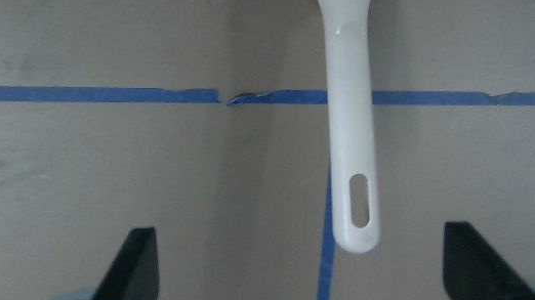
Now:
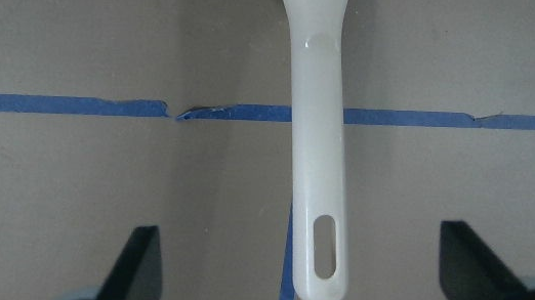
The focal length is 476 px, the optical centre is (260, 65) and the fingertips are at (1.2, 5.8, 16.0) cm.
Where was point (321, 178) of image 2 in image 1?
[354, 144]
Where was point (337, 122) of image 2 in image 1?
[367, 98]
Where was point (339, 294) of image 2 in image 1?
[373, 240]
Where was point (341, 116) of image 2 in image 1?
[370, 95]
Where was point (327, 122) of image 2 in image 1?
[358, 98]
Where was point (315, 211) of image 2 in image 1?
[350, 171]
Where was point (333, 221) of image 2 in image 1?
[366, 180]
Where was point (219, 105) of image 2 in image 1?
[263, 91]
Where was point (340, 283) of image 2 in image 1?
[374, 231]
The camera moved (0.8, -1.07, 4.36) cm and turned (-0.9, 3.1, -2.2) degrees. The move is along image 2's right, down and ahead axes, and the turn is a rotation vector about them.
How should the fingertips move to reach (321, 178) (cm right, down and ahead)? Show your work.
Same point in image 1: (354, 144)
Lens distortion: small
Corrected for the turn = (354, 144) rotated by (0.9, -3.1, 2.2) degrees = (324, 139)
Disparity in y = 139 - 178 = -39 px
Pixels from centre = 139 - 65 = 74 px
Depth = (focal length * move down - pixels from centre * move ahead) / disparity = (476 * (-1.07) - 74 * 4.36) / (-39) = (-509.32 - 322.64) / (-39) = -831.96 / (-39) = 21.3 cm
Right of the camera = (x - centre x) * depth / focal length = (321 - 260) * 21.3 / 476 = 2.7 cm
Down from the camera = (y - centre y) * depth / focal length = (178 - 65) * 21.3 / 476 = 5.1 cm
Offset = (right, down, depth) - fingertips = (2.7, 5.1, 21.3) - (1.2, 5.8, 16.0) = (1.5, -0.7, 5.3) cm
Between the fingers? no
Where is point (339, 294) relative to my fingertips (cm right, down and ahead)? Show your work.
Same point in image 1: (373, 240)
Lens distortion: small
Corrected for the turn = (373, 240) rotated by (0.9, -3.1, 2.2) degrees = (339, 233)
Disparity in y = 233 - 294 = -61 px
Pixels from centre = 233 - 65 = 168 px
Depth = (focal length * move down - pixels from centre * move ahead) / disparity = (476 * (-1.07) - 168 * 4.36) / (-61) = (-509.32 - 732.48) / (-61) = -1241.8 / (-61) = 20.4 cm
Right of the camera = (x - centre x) * depth / focal length = (339 - 260) * 20.4 / 476 = 3.4 cm
Down from the camera = (y - centre y) * depth / focal length = (294 - 65) * 20.4 / 476 = 9.8 cm
Offset = (right, down, depth) - fingertips = (3.4, 9.8, 20.4) - (1.2, 5.8, 16.0) = (2.2, 4.0, 4.4) cm
Between the fingers? no
